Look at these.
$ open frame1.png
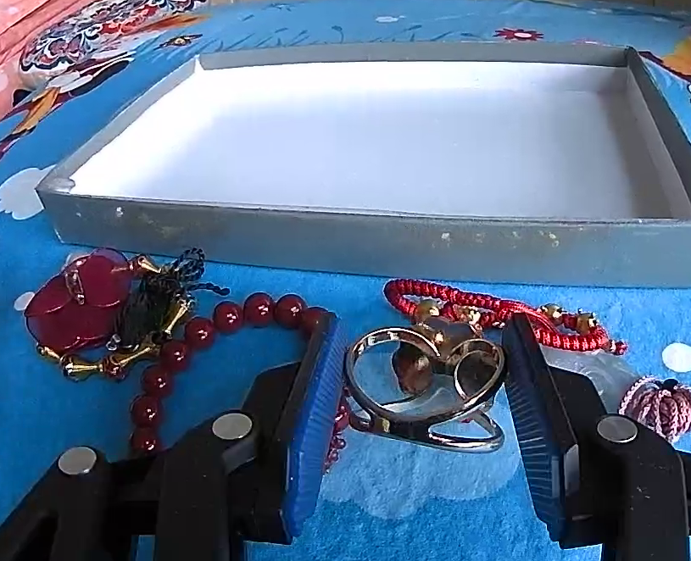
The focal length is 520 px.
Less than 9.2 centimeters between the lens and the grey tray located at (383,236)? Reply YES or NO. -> NO
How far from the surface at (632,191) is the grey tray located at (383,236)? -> 11.9 centimeters
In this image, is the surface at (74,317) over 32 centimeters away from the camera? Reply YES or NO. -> NO
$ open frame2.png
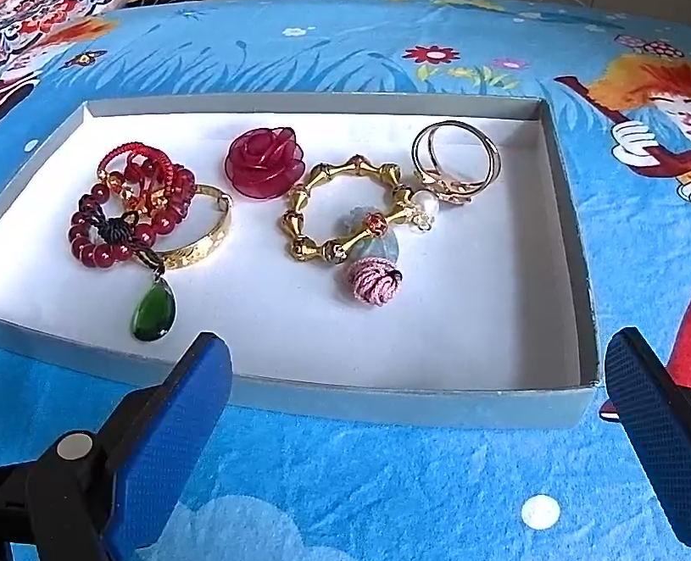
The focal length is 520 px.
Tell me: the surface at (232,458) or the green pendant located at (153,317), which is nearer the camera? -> the surface at (232,458)
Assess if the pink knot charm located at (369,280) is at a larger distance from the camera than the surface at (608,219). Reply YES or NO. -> NO
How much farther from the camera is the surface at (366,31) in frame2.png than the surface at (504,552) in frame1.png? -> 28.7 centimeters
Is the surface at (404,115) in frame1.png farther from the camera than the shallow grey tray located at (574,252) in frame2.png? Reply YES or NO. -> YES
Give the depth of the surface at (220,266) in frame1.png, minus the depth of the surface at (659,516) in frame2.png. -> 7.3 centimeters
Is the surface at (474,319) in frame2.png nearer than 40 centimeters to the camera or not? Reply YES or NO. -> YES
